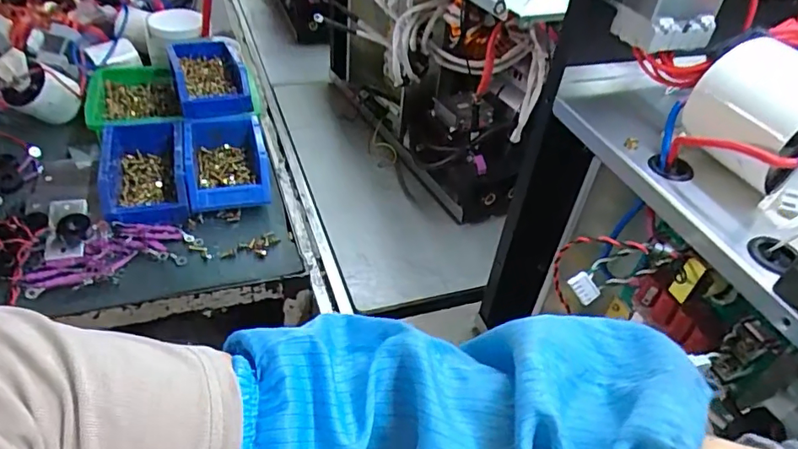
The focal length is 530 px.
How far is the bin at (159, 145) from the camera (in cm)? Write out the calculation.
Edges: (143, 123), (143, 223)
Physical size ~ 13.9 cm
Size in the image = 223 - 123 = 100 px
Depth = focal length * physical size / size in the image = 530 * 13.9 / 100 = 73.7 cm
